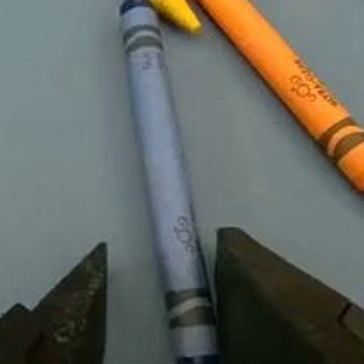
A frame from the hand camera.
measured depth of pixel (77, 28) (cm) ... 13.3
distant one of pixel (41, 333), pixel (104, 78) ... pixel (104, 78)
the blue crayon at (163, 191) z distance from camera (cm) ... 11.5
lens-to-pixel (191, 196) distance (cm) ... 11.9
